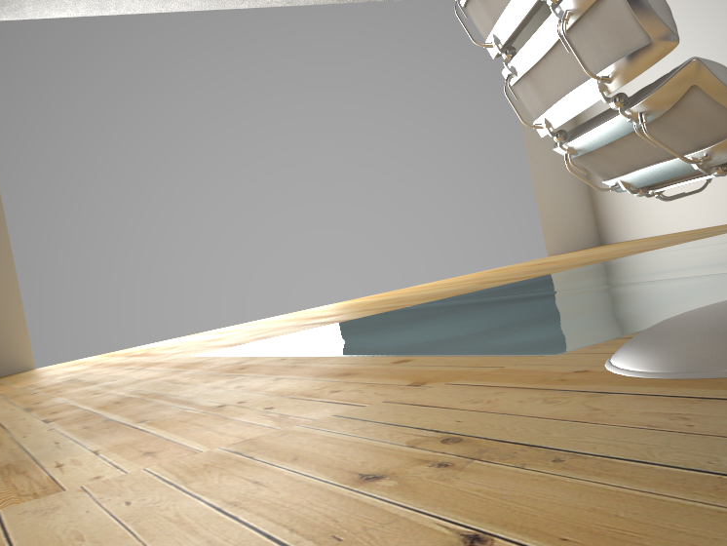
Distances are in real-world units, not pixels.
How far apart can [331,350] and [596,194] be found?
20.1 ft

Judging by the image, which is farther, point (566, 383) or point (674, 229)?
point (674, 229)

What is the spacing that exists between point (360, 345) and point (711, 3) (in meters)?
5.48

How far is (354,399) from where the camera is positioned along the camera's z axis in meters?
1.54

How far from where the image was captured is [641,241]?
23.2 ft

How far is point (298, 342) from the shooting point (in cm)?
327

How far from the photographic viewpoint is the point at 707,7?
6.83 m

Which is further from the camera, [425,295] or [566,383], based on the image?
[425,295]

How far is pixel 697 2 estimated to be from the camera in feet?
22.6

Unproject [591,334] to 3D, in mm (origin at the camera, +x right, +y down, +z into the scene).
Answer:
(463, 126, 1783)

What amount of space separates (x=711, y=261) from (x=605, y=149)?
6.68 ft

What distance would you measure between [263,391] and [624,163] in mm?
957

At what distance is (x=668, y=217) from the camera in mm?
7546

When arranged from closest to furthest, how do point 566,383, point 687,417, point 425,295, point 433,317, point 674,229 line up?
1. point 687,417
2. point 566,383
3. point 433,317
4. point 425,295
5. point 674,229

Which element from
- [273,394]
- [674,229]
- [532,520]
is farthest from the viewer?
[674,229]

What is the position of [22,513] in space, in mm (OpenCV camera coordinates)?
(-445, 314, 1111)

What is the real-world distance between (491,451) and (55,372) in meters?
4.25

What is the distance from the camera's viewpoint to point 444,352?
1.99m

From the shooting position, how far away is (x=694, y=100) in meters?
1.04

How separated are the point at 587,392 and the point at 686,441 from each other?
0.34 m

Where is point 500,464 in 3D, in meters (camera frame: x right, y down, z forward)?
(0.14, 0.20, 0.89)

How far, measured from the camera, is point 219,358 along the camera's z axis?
10.8 ft

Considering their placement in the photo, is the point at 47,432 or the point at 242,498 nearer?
the point at 242,498
